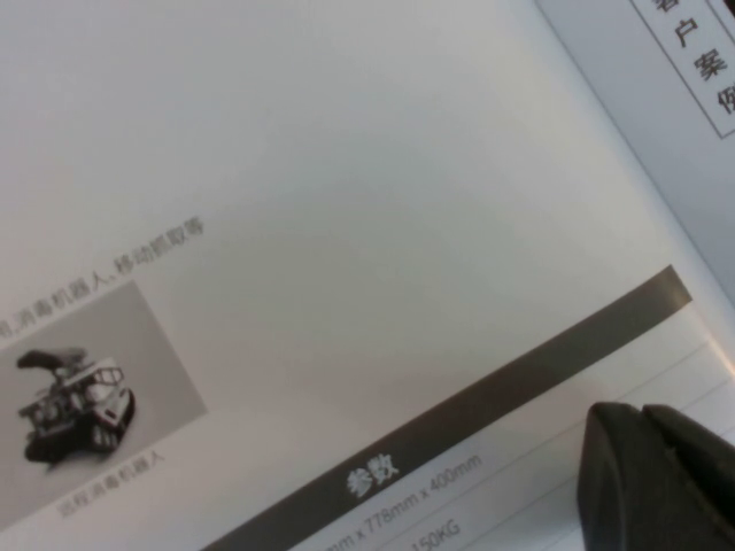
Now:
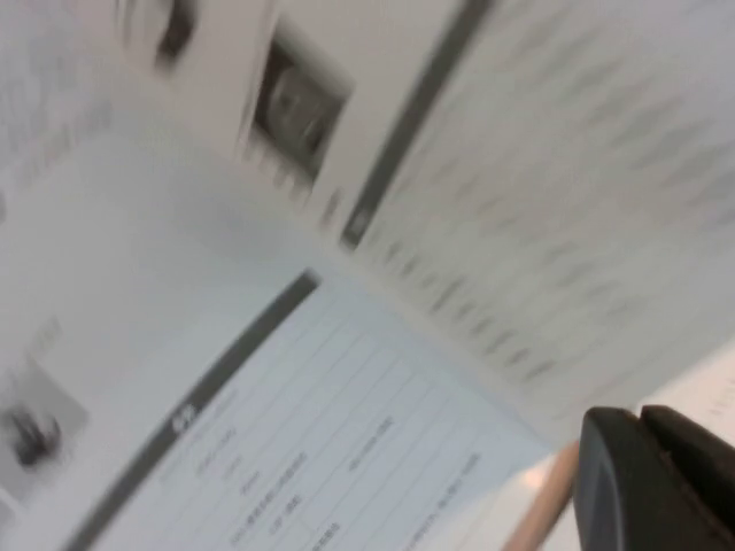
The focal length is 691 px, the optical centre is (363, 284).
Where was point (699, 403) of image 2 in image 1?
out of view
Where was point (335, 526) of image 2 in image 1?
out of view
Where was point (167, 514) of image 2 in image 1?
out of view
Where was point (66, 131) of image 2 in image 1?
out of view
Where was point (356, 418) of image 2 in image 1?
out of view
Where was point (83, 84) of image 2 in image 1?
out of view
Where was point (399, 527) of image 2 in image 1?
out of view
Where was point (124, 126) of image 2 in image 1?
out of view
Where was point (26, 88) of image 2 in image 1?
out of view
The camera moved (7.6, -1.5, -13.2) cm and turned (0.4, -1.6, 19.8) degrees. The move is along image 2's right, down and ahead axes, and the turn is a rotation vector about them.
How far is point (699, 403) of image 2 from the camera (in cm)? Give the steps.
Same point in image 1: out of view, so can't triangulate
Depth by eye ≈ 31.4 cm
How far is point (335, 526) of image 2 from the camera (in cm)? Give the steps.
Same point in image 1: out of view, so can't triangulate
Depth by eye ≈ 25.3 cm
